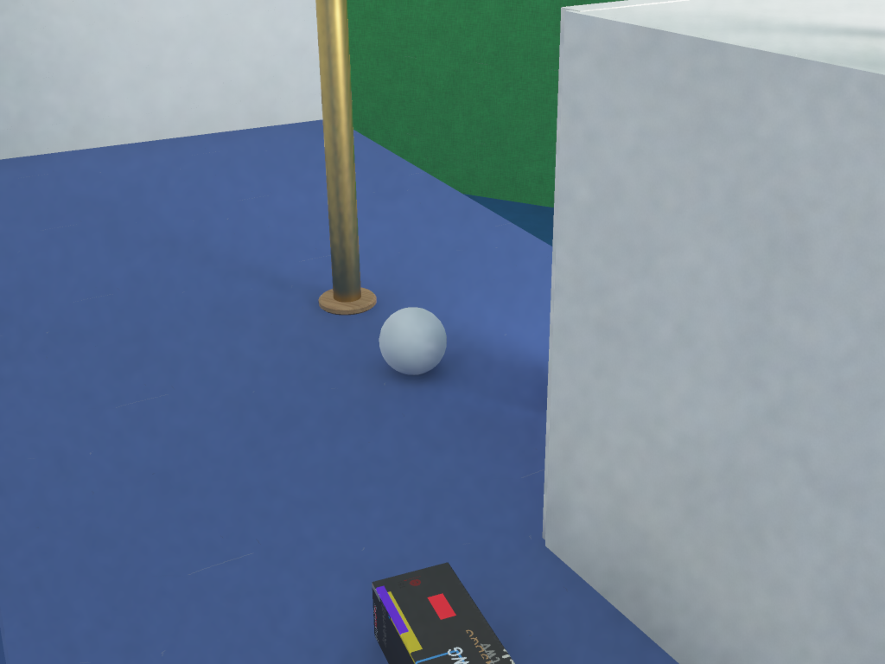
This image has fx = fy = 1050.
**Question:** 62in: is the ball at x=412, y=341 farther than that from the camera?
**Answer:** No.

**Question:** Compute the norm of the vector from the ball at x=412, y=341 to the surface at x=428, y=89. Round it.
**Answer:** Looks like 133in.

**Question:** Looking from the camera, how much further away is the surface at x=372, y=310 than the surface at x=570, y=181? Round it.
**Answer:** It's 18in farther away.

